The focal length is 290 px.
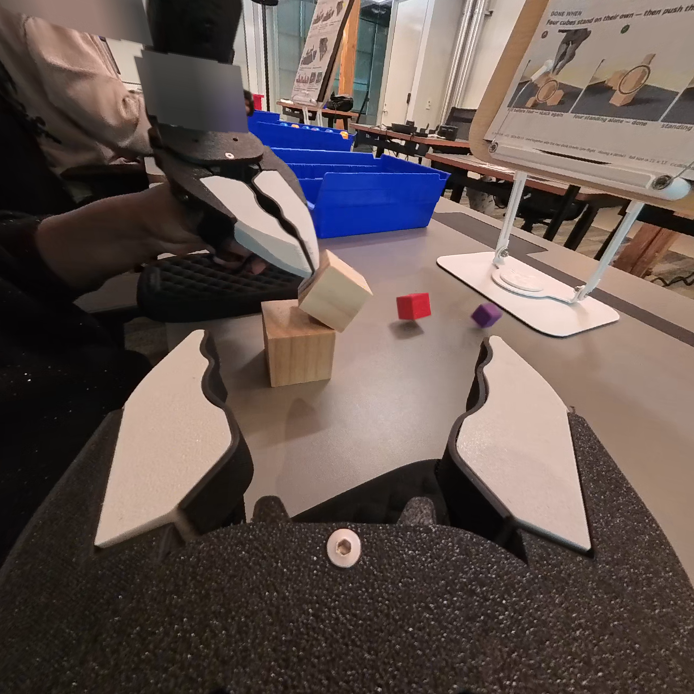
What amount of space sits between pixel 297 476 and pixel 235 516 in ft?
0.13

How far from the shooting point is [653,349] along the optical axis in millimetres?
346

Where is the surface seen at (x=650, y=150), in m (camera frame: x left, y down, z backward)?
(-0.283, -0.183, -0.272)

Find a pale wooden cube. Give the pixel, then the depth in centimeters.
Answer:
(335,298), 20.3 centimeters

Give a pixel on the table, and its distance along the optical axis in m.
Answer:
(394,405), 0.236 m

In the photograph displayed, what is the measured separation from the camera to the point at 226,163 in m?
0.20

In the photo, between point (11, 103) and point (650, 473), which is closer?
point (650, 473)

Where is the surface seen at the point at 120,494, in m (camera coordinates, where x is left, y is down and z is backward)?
(0.047, 0.031, -0.061)

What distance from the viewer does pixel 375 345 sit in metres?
0.29

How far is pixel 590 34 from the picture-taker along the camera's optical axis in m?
0.31

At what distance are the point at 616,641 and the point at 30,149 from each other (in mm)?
1274

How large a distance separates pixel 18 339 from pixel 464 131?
363.9 centimetres

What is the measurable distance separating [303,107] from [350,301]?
1.41 m

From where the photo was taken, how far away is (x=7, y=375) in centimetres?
19.3

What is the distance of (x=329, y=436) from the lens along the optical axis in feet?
0.68

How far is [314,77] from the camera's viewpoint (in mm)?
1120

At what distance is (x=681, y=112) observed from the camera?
10.13 inches

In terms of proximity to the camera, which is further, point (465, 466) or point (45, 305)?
point (45, 305)

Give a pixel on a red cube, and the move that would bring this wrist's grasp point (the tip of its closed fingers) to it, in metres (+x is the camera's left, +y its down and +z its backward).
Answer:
(413, 306), offset (-0.072, -0.035, -0.171)

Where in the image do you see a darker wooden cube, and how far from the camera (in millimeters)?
(298, 355), 222 millimeters

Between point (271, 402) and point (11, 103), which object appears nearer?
point (271, 402)
